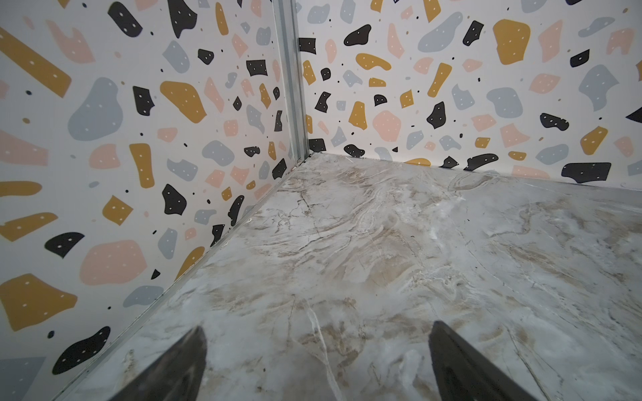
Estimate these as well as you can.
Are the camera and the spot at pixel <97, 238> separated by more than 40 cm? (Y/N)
N.
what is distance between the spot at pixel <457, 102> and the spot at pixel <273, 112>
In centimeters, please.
34.6 cm.
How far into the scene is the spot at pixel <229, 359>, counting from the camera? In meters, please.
0.198 m.
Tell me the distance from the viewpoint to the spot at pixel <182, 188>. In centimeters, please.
31.7 cm.
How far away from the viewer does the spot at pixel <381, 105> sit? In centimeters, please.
45.2 cm.
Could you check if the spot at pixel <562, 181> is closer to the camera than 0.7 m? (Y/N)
Y.
